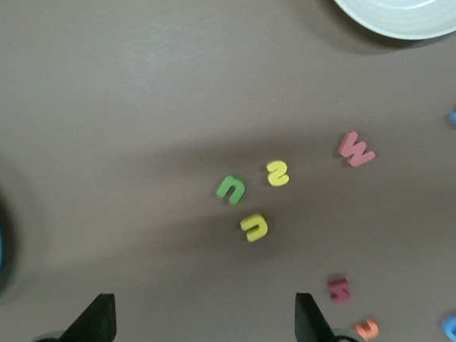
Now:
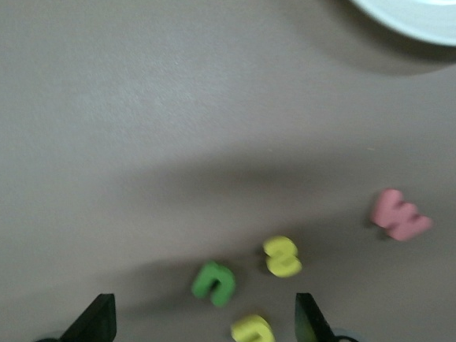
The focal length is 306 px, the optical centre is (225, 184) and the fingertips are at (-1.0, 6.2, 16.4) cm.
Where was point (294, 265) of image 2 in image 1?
[285, 179]
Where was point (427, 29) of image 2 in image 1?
[383, 25]
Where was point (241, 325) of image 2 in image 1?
[247, 219]
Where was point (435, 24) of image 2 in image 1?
[389, 21]
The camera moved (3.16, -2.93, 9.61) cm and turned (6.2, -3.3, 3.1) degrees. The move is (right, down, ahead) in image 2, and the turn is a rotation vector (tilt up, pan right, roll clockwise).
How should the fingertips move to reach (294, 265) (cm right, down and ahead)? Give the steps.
Same point in image 1: (285, 179)
Lens distortion: small
Corrected for the turn = (285, 179) rotated by (-6.2, 3.3, -3.1) degrees = (304, 209)
Shift in y = 209 − 265 = -56 px
Pixels from centre = 209 − 184 = 25 px
Depth = (focal length × move down − pixels from centre × move ahead) / shift = (306 × (-2.93) − 25 × 9.61) / (-56) = (-896.58 − 240.25) / (-56) = -1136.83 / (-56) = 20.3 cm
Right of the camera = (x − centre x) × depth / focal length = (294 − 225) × 20.3 / 306 = 4.6 cm
Down from the camera = (y − centre y) × depth / focal length = (265 − 184) × 20.3 / 306 = 5.4 cm
From the fingertips = (right, down, depth) − fingertips = (4.6, 5.4, 20.3) − (-1.0, 6.2, 16.4) = (5.6, -0.8, 3.9) cm
Between the fingers? no
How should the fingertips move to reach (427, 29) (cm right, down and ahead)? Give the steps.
Same point in image 1: (383, 25)
Lens distortion: small
Corrected for the turn = (383, 25) rotated by (-6.2, 3.3, -3.1) degrees = (389, 52)
Shift in x = 389 − 427 = -38 px
Pixels from centre = 389 − 225 = 164 px
Depth = (focal length × move right − pixels from centre × move ahead) / shift = (306 × 3.16 − 164 × 9.61) / (-38) = (966.96 − 1576.04) / (-38) = -609.08 / (-38) = 16.0 cm
Right of the camera ≈ 10.6 cm
Down from the camera ≈ -8.2 cm
From the fingertips = (right, down, depth) − fingertips = (10.6, -8.2, 16.0) − (-1.0, 6.2, 16.4) = (11.6, -14.4, -0.4) cm
Between the fingers? no
